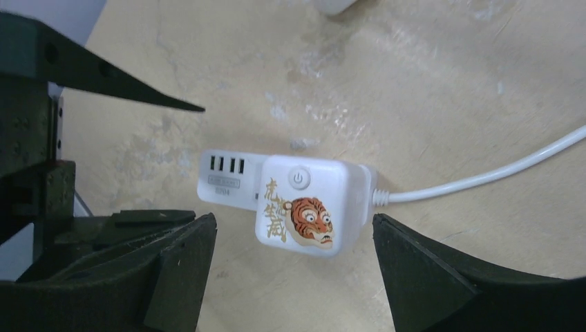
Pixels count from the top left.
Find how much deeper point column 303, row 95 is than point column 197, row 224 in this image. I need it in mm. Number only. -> 148
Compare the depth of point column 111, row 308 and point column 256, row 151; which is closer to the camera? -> point column 111, row 308
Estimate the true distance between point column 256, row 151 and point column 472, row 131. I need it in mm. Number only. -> 185
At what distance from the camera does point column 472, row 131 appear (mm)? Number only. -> 222
